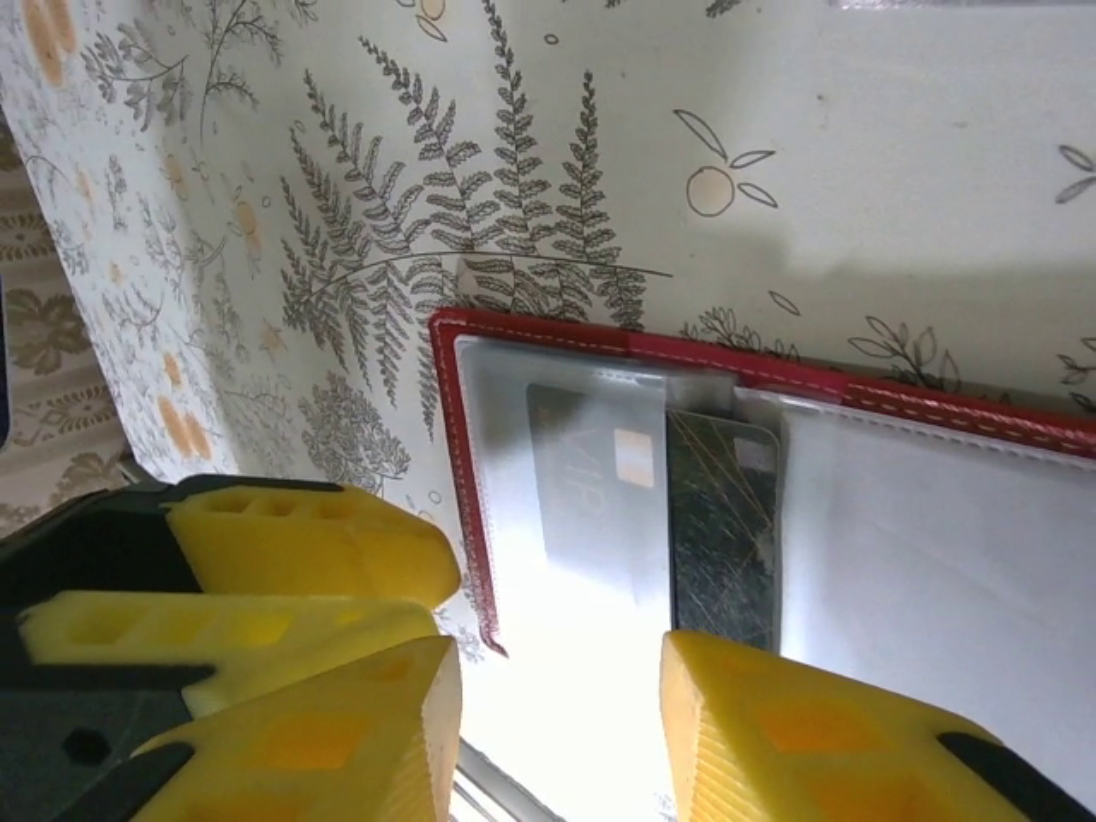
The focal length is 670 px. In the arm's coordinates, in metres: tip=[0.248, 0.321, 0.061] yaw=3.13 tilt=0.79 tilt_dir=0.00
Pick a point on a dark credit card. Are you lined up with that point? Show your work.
Dark credit card: pixel (721, 461)
Where the gripper would land if lowered straight down: (729, 530)
Offset right in the picture ≈ -0.003 m
Offset up in the picture ≈ 0.014 m
Picture right, in the arm's axes = (cos(yaw), sin(yaw)) = (cos(3.13), sin(3.13)) = (-1.000, 0.012)
Picture up, in the arm's axes = (-sin(yaw), cos(yaw)) = (-0.012, -1.000)
Move = offset right · picture right + offset up · picture up = -0.003 · (-1.000, 0.012) + 0.014 · (-0.012, -1.000) = (0.003, -0.014) m
Goal = tip + move = (0.248, 0.321) + (0.003, -0.014) = (0.251, 0.307) m
Distance to move = √(0.003² + (-0.014)²) = 0.014 m
Lined up (within 0.02 m)? 0.014 < 0.02, so yes
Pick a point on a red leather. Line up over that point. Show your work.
Red leather: pixel (1052, 432)
Where the gripper would land if lowered straight down: (729, 530)
Offset right in the picture ≈ 0.041 m
Offset up in the picture ≈ 0.033 m
Picture right, in the arm's axes = (cos(yaw), sin(yaw)) = (cos(3.13), sin(3.13)) = (-1.000, 0.012)
Picture up, in the arm's axes = (-sin(yaw), cos(yaw)) = (-0.012, -1.000)
Move = offset right · picture right + offset up · picture up = 0.041 · (-1.000, 0.012) + 0.033 · (-0.012, -1.000) = (-0.041, -0.033) m
Goal = tip + move = (0.248, 0.321) + (-0.041, -0.033) = (0.207, 0.288) m
Distance to move = √((-0.041)² + (-0.033)²) = 0.053 m
Lined up before moving (within 0.02 m)? 0.053 ≥ 0.02, so no
